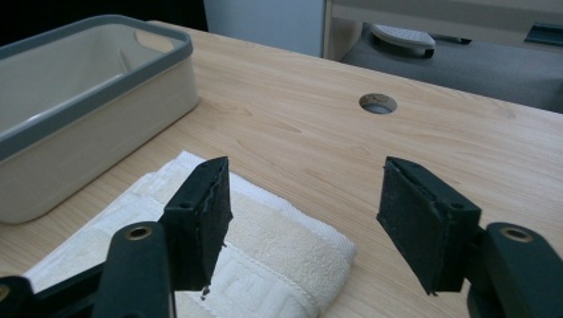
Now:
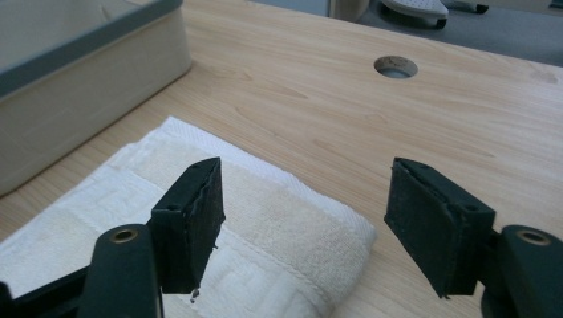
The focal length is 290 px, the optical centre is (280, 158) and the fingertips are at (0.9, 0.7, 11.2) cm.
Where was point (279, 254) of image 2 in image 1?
[275, 266]
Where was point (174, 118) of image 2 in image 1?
[186, 151]
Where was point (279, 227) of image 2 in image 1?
[275, 244]
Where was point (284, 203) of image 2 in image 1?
[279, 224]
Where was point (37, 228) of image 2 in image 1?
[77, 245]
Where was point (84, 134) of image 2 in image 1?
[106, 164]
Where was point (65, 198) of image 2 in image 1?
[97, 220]
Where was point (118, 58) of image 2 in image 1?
[138, 100]
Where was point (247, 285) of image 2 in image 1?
[249, 291]
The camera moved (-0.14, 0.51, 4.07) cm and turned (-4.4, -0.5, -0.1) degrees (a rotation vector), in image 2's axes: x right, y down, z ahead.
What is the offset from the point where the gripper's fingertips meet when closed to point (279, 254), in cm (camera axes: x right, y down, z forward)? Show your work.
Same point in image 1: (275, 266)
Lens distortion: small
Without the rotation = (275, 266) rotated by (4.4, 0.5, 0.1) degrees = (277, 241)
Parallax in y = 241 - 254 = -13 px
Pixels from centre = 241 - 158 = 83 px
Depth = (focal length * move down - pixels from centre * move ahead) / parallax = (290 * 0.51 - 83 * 4.07) / (-13) = (147.9 - 337.81) / (-13) = -189.91 / (-13) = 14.6 cm
Right of the camera = (x - centre x) * depth / focal length = (279 - 280) * 14.6 / 290 = -0.1 cm
Down from the camera = (y - centre y) * depth / focal length = (254 - 158) * 14.6 / 290 = 4.8 cm
From the fingertips = (right, down, depth) - fingertips = (-0.1, 4.8, 14.6) - (0.9, 0.7, 11.2) = (-1.0, 4.1, 3.4) cm
Would the fingertips close on that exact spot? no
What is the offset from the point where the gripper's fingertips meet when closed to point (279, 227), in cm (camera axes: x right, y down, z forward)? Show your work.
Same point in image 1: (275, 244)
Lens distortion: small
Without the rotation = (275, 244) rotated by (4.4, 0.5, 0.1) degrees = (277, 220)
Parallax in y = 220 - 227 = -7 px, too small to triangulate
Estimated depth: about 16.0 cm
Right of the camera = (x - centre x) * depth / focal length = (279 - 280) * 16.0 / 290 = -0.1 cm
Down from the camera = (y - centre y) * depth / focal length = (227 - 158) * 16.0 / 290 = 3.8 cm
From the fingertips = (right, down, depth) - fingertips = (-0.1, 3.8, 16.0) - (0.9, 0.7, 11.2) = (-1.0, 3.1, 4.8) cm
Would the fingertips close on that exact spot? no
